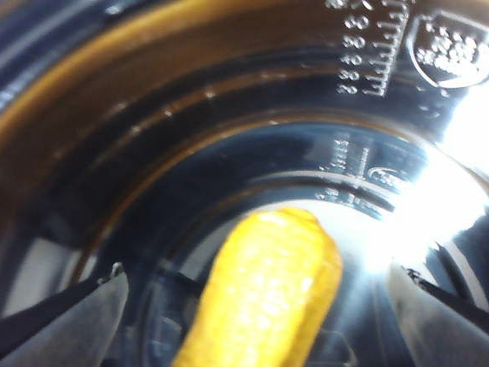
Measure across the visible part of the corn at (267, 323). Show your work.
True size: about 3.9 cm
Opposite edges: (201, 295), (313, 343)
Apparent size = sqrt((313 - 201)^2 + (343 - 295)^2) = 122 px
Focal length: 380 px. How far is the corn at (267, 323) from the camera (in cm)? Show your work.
Depth = focal length * true size / apparent size = 380 * 3.9 / 122 = 12.1 cm
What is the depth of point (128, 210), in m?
0.158
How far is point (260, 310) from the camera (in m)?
0.112
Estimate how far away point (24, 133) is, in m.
0.112
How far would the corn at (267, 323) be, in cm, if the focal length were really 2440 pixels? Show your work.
Depth = focal length * true size / apparent size = 2440 * 3.9 / 122 = 78.0 cm
